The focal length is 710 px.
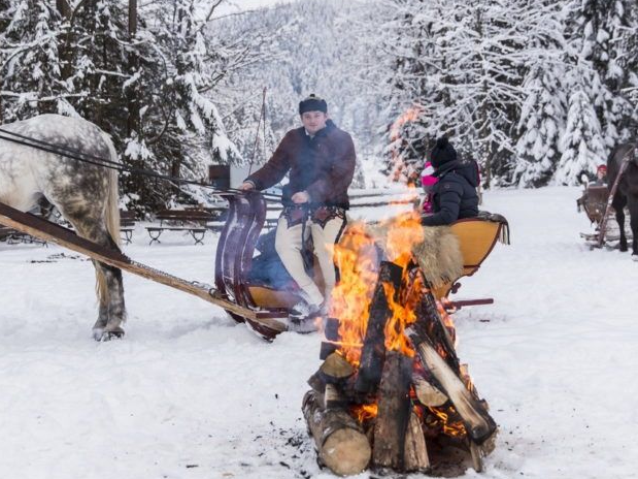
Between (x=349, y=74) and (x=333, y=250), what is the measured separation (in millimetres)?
26439

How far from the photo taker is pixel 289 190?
21.4ft

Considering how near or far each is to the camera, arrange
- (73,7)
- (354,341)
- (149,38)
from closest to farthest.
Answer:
1. (354,341)
2. (73,7)
3. (149,38)

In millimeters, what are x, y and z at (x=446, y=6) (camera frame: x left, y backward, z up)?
(-4781, -27036, 8769)

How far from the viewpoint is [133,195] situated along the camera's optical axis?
1864 centimetres

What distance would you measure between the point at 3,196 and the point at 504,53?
24.8 m

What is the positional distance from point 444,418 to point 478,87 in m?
23.6

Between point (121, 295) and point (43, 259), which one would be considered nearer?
point (121, 295)

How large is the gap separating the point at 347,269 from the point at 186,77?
14502mm

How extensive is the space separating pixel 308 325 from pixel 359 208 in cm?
1791

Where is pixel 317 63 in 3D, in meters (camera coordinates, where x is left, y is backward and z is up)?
(0.17, -78.52, 19.54)

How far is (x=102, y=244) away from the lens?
20.6 ft

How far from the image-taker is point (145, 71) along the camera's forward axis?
58.4 feet

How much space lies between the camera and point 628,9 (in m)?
28.7

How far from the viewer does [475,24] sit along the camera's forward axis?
2648cm

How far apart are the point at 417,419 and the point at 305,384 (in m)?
1.56

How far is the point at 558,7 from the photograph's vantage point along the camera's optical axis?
102 feet

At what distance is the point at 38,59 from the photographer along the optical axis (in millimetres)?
15941

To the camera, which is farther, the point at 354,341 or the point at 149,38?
the point at 149,38

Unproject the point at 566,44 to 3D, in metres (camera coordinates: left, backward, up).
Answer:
(-9.19, -27.24, 7.27)

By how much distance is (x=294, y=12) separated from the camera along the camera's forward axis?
22541 mm

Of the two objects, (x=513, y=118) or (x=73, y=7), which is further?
(x=513, y=118)

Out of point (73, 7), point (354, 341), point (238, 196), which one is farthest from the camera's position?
point (73, 7)
